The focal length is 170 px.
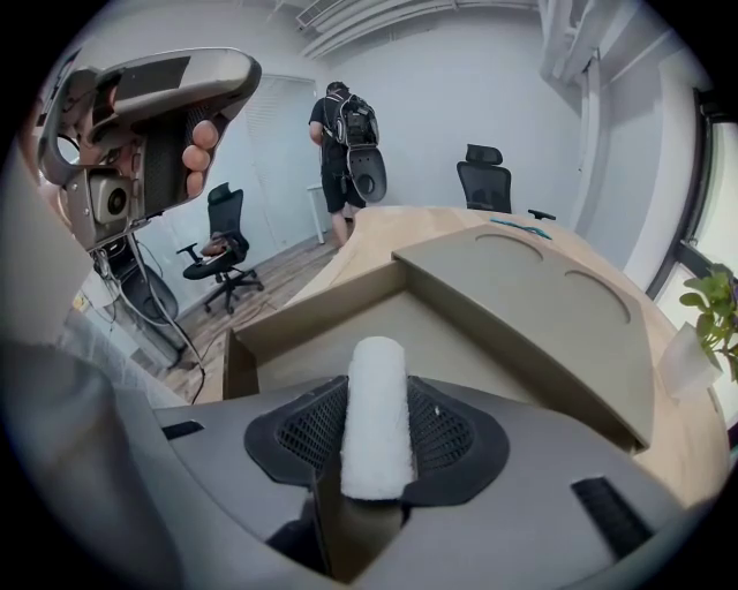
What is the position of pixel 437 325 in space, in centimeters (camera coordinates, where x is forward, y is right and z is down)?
(14.5, 5.3, 2.8)

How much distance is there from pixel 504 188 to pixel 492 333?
5.604 ft

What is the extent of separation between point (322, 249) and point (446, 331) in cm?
217.2

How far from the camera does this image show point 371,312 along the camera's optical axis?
165 mm

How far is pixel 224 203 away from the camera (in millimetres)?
1150

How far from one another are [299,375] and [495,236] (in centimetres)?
26.5

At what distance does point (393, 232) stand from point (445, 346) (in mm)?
276

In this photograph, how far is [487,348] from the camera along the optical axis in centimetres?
11.6

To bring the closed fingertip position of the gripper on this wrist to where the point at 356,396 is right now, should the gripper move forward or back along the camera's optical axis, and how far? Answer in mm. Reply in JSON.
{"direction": "back", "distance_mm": 26}

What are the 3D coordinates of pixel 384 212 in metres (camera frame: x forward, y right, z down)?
(0.498, 0.023, -0.246)

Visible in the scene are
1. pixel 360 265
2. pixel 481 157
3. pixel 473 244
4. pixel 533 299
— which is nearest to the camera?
pixel 533 299

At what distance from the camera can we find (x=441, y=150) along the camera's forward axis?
150.8 cm

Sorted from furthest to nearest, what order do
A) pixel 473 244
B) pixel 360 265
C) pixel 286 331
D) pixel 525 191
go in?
pixel 525 191 > pixel 360 265 > pixel 473 244 > pixel 286 331

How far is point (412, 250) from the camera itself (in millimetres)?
167

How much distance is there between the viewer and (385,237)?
32.1cm

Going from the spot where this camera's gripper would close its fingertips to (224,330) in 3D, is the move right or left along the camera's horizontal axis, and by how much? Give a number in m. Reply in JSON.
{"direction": "left", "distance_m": 1.199}

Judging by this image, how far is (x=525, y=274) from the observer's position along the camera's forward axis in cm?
12.6

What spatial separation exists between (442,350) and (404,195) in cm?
238.9

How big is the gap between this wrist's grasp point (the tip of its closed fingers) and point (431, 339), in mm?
61

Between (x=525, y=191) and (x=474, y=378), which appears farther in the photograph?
(x=525, y=191)

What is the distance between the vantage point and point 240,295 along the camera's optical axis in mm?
1439

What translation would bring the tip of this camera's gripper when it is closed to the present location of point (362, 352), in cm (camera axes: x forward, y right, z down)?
(-0.9, -0.1, -1.9)

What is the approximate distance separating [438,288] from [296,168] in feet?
8.837

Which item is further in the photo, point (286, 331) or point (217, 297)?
point (217, 297)

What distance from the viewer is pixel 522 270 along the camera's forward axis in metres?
0.132

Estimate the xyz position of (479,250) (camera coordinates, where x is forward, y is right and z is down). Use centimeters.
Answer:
(16.4, 10.6, -4.5)

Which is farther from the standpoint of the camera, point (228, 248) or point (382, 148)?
point (382, 148)
